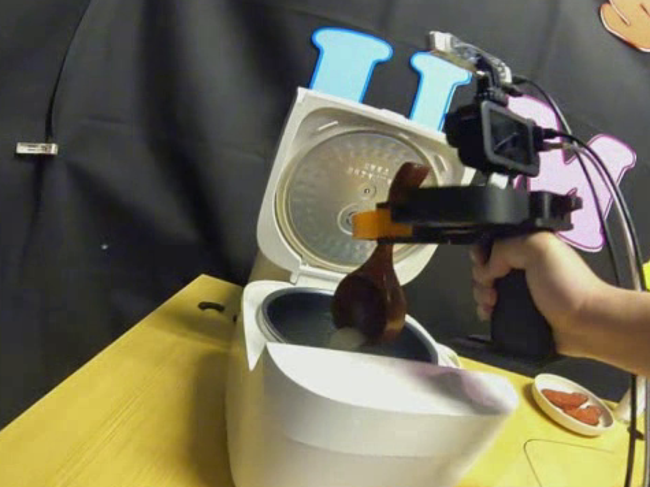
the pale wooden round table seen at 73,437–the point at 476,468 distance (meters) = 0.486
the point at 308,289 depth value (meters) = 0.514
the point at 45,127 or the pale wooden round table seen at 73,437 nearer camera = pale wooden round table seen at 73,437
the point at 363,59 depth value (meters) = 0.814
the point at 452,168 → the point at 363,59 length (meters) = 0.443
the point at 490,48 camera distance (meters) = 0.782
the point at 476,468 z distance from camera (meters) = 0.476
